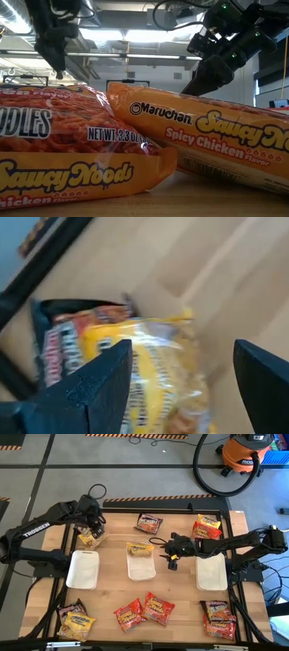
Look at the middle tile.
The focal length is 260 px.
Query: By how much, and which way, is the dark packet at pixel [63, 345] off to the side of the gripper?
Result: I need to move sideways to line up with the dark packet at pixel [63, 345], and the move is 10.8 cm left.
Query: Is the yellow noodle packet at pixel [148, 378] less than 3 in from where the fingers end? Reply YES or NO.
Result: NO.
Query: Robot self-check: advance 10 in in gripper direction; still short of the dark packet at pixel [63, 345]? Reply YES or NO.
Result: NO.
